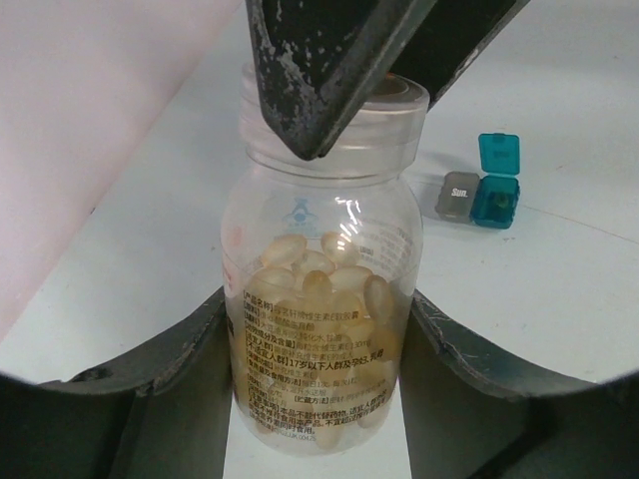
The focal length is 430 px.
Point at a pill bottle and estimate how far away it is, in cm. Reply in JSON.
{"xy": [322, 219], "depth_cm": 9.4}
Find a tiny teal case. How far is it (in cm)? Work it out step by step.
Pixel: (496, 199)
Edges: (492, 228), (502, 133)
Apparent size = sqrt((502 - 492)**2 + (228 - 133)**2) = 96 px
Physical size ~ 7.1 cm
Depth = focal length * physical size / apparent size = 430 * 7.1 / 96 = 31.8 cm
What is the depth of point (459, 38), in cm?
9.6
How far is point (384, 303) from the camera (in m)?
0.10
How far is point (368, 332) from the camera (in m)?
0.10
